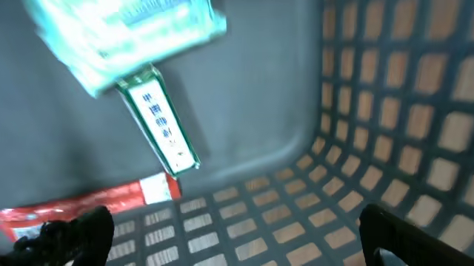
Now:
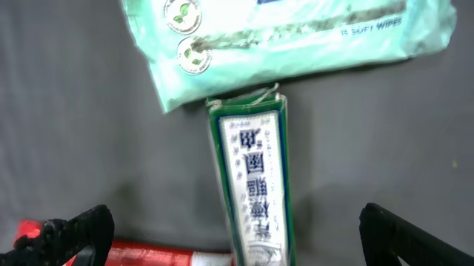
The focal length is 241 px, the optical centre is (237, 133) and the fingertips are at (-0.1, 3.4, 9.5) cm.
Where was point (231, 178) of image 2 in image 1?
[146, 121]
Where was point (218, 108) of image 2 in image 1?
[125, 85]
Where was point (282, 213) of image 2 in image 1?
[179, 130]
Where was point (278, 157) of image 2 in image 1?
[166, 102]
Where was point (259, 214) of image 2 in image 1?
[167, 135]
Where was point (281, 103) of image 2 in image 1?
[157, 74]
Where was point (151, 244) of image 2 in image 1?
[109, 186]
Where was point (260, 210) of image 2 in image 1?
[167, 133]
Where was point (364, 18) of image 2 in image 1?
[182, 27]
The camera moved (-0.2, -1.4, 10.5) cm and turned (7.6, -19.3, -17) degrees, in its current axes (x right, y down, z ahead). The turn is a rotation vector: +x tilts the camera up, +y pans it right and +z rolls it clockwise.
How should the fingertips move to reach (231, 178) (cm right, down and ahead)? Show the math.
In image 1: (146, 121)
Lens distortion: small
Without the rotation = (146, 121) rotated by (-7.6, 19.3, 17) degrees = (233, 140)
Shift in y = 140 - 178 = -38 px
Pixels from centre = 140 - 133 = 7 px
Depth = (focal length · move down - pixels from centre · move ahead) / shift = (241 · (-1.4) - 7 · 10.5) / (-38) = (-337.4 - 73.5) / (-38) = -410.9 / (-38) = 10.8 cm
Right of the camera = (x - centre x) · depth / focal length = (231 - 237) · 10.8 / 241 = -0.3 cm
Down from the camera = (y - centre y) · depth / focal length = (178 - 133) · 10.8 / 241 = 2.0 cm
From the fingertips = (right, down, depth) - fingertips = (-0.3, 2.0, 10.8) - (-0.1, 3.4, 9.5) = (-0.2, -1.4, 1.3) cm
Between the fingers? no
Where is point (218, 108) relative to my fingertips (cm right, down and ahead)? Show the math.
In image 1: (125, 85)
Lens distortion: small
Without the rotation = (125, 85) rotated by (-7.6, 19.3, 17) degrees = (226, 104)
Shift in x = 226 - 218 = 8 px, too small to triangulate
Estimated depth ≈ 9.9 cm
Right of the camera = (x - centre x) · depth / focal length = (218 - 237) · 9.9 / 241 = -0.8 cm
Down from the camera = (y - centre y) · depth / focal length = (108 - 133) · 9.9 / 241 = -1.0 cm
From the fingertips = (right, down, depth) - fingertips = (-0.8, -1.0, 9.9) - (-0.1, 3.4, 9.5) = (-0.7, -4.4, 0.4) cm
Between the fingers? no
